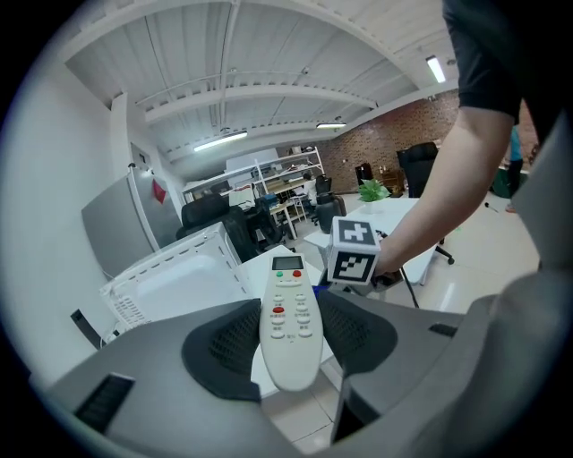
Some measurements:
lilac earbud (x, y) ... No lilac earbud in this image.
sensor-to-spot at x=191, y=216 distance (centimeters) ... 83
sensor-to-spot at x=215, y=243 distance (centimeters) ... 32
